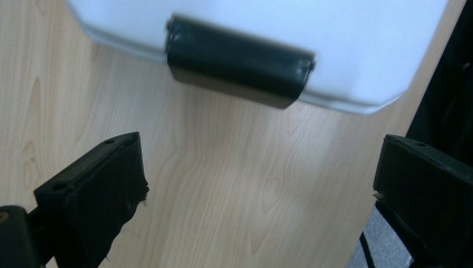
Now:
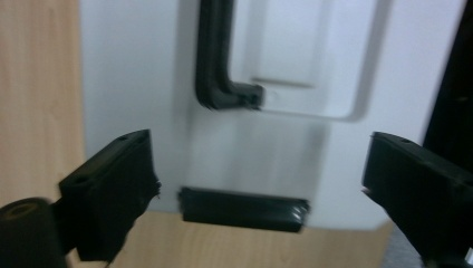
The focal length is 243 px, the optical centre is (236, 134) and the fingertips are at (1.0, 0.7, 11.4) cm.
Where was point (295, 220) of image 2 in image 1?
[296, 77]
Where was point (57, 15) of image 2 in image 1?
out of view
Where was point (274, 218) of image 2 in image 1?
[276, 71]
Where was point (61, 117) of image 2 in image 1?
[47, 13]
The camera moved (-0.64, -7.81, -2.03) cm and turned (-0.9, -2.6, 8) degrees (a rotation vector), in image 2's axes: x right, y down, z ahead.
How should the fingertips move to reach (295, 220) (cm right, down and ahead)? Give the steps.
In image 1: (296, 77)
Lens distortion: small
Corrected for the turn = (296, 77) rotated by (0.9, 2.6, -8) degrees = (299, 64)
Parallax in y = 64 - 220 = -156 px
Pixels from centre = 64 - 134 = -70 px
Depth = (focal length * move down - pixels from centre * move ahead) / parallax = (243 * (-7.81) - (-70) * (-2.03)) / (-156) = (-1897.83 - 142.1) / (-156) = -2039.93 / (-156) = 13.1 cm
Right of the camera = (x - centre x) * depth / focal length = (295 - 236) * 13.1 / 243 = 3.2 cm
Down from the camera = (y - centre y) * depth / focal length = (220 - 134) * 13.1 / 243 = 4.6 cm
From the fingertips = (right, down, depth) - fingertips = (3.2, 4.6, 13.1) - (1.0, 0.7, 11.4) = (2.2, 3.9, 1.7) cm
Between the fingers? no
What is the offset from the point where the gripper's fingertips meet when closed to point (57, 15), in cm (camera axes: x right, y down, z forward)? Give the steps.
In image 1: out of view, so can't triangulate
Depth ≈ 24.1 cm
Right of the camera ≈ -18.0 cm
Down from the camera ≈ -12.0 cm
From the fingertips = (right, down, depth) - fingertips = (-18.0, -12.0, 24.1) - (1.0, 0.7, 11.4) = (-19.0, -12.7, 12.7) cm
Between the fingers? no
